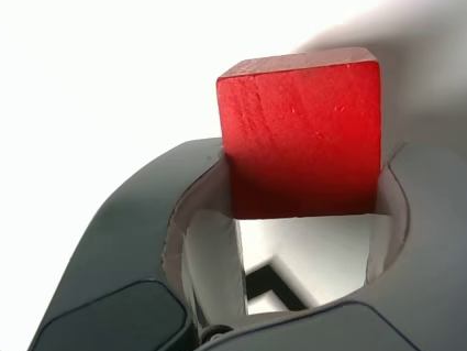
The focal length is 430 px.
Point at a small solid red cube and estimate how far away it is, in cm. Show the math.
Position in the image: (299, 113)
Opposite edges: (223, 142), (380, 128)
Size in pixels = √((380 − 223)² + (142 − 128)²) = 158 px
Physical size ≈ 3.9 cm
Distance = focal length × physical size ÷ size in pixels = 430 × 3.9 ÷ 158 = 10.6 cm
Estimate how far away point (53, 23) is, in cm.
20.0
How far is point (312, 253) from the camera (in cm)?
22.0
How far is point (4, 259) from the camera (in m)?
0.29
